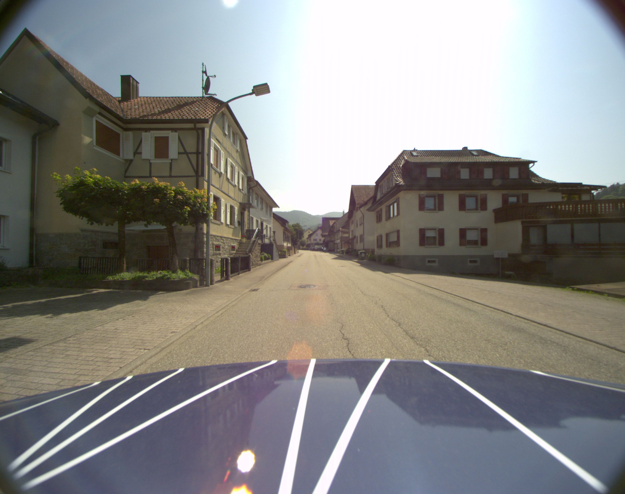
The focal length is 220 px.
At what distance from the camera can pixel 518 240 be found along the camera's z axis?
55.0 feet

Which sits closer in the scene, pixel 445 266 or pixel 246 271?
pixel 246 271

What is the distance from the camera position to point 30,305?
225 inches

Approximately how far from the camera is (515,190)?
18.6 m

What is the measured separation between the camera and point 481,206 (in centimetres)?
1867

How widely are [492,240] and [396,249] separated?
7.76 m

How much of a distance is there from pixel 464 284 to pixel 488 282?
402 centimetres

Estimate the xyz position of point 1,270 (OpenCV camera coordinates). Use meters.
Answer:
(-10.34, 0.68, 7.27)

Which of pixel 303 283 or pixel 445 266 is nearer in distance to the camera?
pixel 303 283

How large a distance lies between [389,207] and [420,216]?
4.30 metres

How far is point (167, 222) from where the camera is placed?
6622mm

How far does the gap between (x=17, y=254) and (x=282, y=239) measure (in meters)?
29.3

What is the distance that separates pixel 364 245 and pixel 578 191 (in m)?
21.4

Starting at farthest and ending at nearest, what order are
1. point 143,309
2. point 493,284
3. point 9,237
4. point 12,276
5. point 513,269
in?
point 513,269 > point 493,284 > point 9,237 > point 12,276 > point 143,309

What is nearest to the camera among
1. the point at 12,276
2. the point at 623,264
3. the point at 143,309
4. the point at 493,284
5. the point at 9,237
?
the point at 143,309

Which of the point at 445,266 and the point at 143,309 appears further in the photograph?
the point at 445,266

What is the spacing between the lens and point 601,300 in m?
8.91

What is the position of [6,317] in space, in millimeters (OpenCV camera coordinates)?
(-6645, 1477, 4749)

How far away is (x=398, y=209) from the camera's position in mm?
19681

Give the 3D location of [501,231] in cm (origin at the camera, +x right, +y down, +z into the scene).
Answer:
(1564, -146, 1826)

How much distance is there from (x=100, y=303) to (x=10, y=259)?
6204 millimetres

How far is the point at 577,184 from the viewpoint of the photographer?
1817 centimetres

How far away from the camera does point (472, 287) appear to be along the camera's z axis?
9.47 m
